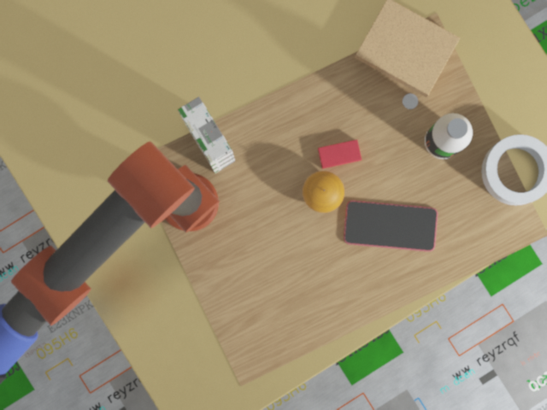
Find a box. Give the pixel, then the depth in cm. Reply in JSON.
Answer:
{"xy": [407, 47], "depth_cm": 218.9}

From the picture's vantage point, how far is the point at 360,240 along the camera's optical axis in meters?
2.193

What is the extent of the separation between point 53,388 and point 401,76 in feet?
3.792

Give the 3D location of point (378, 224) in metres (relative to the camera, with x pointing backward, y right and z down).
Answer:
(-2.194, 0.168, 0.031)

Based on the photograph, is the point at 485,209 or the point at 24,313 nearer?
the point at 24,313

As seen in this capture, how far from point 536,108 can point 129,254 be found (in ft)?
2.293

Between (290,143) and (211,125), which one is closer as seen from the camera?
(211,125)

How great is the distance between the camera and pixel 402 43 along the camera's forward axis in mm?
2189

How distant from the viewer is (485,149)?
221.0cm

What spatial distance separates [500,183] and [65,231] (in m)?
0.699

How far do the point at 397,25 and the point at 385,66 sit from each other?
0.227 feet

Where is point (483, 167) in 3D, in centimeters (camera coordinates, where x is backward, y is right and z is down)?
(-219.3, 33.7, -6.0)

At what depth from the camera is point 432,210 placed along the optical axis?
2196mm

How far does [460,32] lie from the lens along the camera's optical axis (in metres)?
2.223

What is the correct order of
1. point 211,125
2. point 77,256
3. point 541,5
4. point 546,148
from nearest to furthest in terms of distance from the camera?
point 77,256, point 211,125, point 546,148, point 541,5

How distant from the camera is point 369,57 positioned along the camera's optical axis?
2187mm

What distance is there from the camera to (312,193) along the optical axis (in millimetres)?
2148

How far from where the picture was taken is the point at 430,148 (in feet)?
7.116
